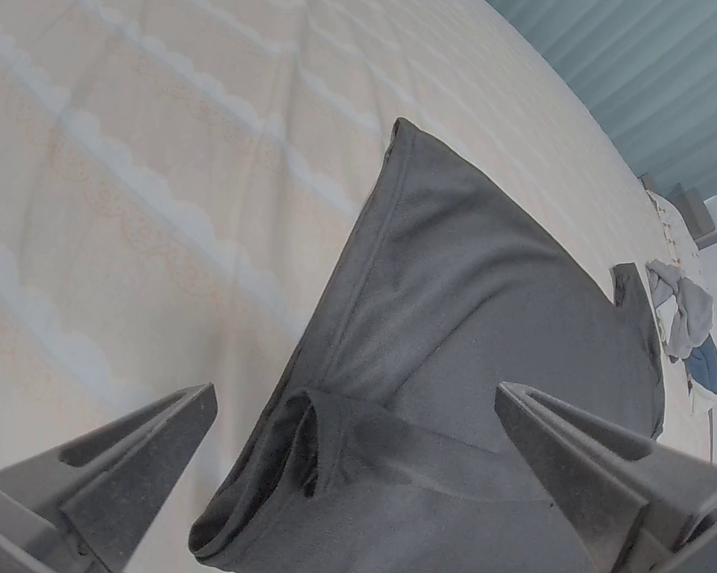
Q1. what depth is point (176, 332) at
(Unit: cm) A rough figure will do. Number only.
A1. 12

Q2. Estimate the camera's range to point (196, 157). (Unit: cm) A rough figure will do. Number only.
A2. 14

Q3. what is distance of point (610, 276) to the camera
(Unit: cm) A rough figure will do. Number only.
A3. 39

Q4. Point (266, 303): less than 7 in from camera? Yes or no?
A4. Yes.

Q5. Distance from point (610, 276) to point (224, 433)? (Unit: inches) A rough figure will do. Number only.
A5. 21

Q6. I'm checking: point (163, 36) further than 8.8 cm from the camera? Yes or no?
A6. Yes.

